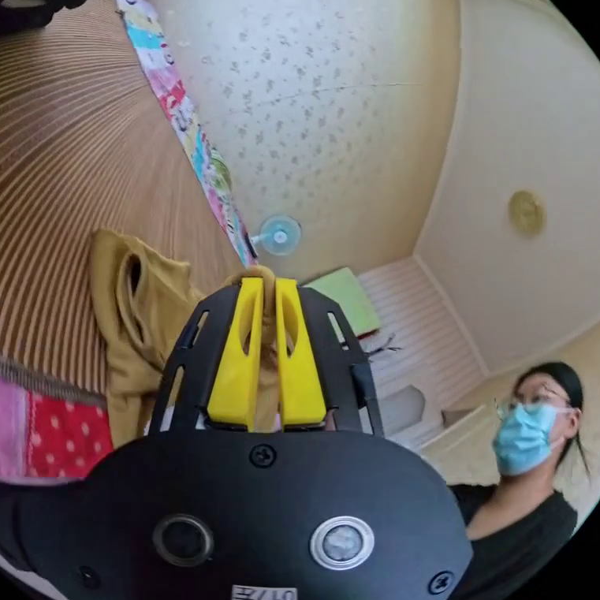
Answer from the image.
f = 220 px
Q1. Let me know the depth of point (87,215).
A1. 15.9 cm

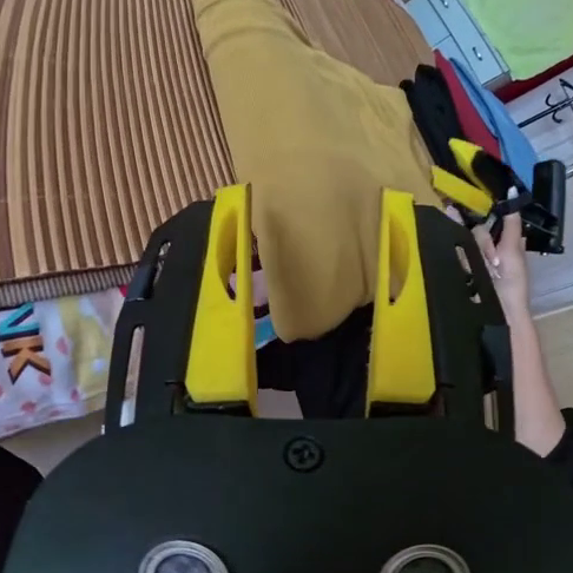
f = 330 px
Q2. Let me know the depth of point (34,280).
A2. 15.1 cm

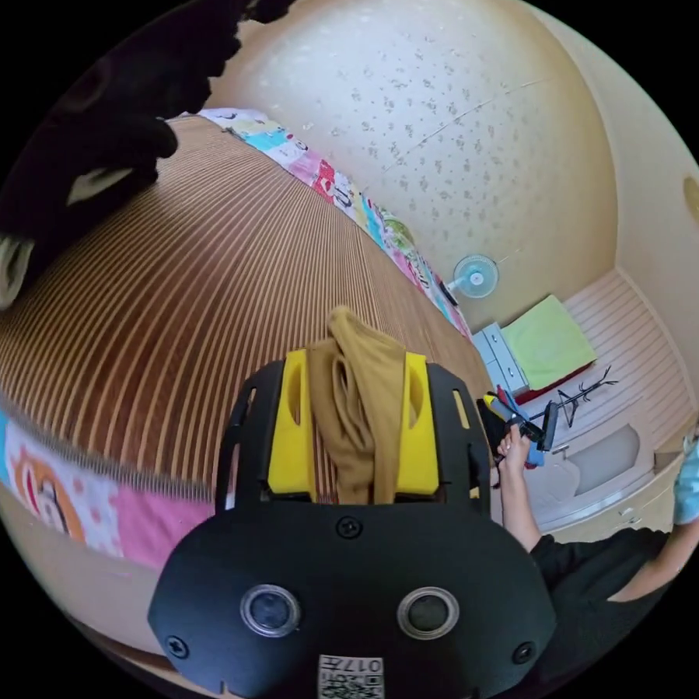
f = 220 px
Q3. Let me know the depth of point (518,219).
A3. 131.1 cm

